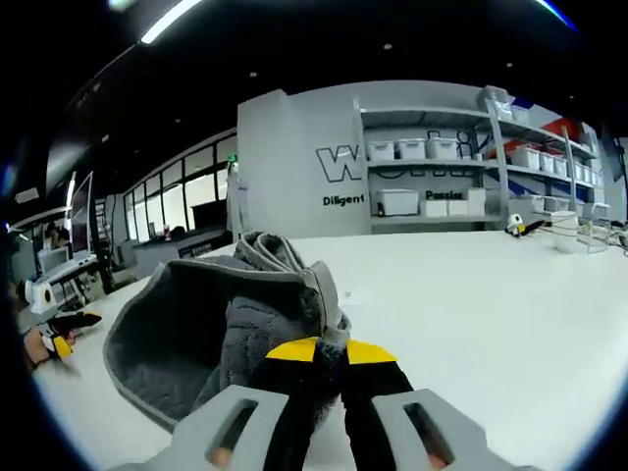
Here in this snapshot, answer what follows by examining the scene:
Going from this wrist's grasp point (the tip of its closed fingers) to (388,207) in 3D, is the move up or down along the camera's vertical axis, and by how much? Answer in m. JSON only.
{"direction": "up", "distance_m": 0.444}

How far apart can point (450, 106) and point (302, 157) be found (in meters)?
2.19

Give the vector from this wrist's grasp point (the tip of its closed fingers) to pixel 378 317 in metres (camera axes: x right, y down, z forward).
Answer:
(0.063, 0.048, 0.149)

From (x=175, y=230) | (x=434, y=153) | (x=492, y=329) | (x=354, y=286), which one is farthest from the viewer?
(x=175, y=230)

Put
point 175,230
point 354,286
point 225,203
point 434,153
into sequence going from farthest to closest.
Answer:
point 225,203 → point 175,230 → point 434,153 → point 354,286

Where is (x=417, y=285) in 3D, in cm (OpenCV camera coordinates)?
(17.4, 7.6, 36.3)

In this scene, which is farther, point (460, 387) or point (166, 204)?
point (166, 204)

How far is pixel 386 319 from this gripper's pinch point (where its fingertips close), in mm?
167

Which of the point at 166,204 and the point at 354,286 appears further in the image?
the point at 166,204

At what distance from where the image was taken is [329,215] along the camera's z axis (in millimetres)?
2623

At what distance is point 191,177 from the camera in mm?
3483

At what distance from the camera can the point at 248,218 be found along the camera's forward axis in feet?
8.79

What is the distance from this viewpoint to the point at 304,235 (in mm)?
2719

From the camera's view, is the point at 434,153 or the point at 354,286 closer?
the point at 354,286

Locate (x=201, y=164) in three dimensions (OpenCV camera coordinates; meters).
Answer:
(-2.456, -1.596, 3.369)

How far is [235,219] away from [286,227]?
0.68 meters

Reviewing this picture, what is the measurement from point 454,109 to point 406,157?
31.78 inches

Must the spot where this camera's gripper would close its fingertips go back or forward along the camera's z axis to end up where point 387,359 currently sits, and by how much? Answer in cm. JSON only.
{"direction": "back", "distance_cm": 4.3}

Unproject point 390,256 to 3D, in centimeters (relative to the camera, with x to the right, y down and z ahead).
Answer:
(18.3, 3.3, 57.3)

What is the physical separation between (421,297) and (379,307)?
0.08m

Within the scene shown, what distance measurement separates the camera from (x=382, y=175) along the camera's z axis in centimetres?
236.6

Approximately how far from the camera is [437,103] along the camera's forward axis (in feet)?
6.59

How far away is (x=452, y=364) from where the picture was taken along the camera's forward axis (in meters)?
0.16

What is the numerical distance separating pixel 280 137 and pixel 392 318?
267.1cm

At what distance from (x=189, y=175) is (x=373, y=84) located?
12.441 feet

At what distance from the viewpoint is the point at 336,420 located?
0.12 meters

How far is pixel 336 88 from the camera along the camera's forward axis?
223.9 cm
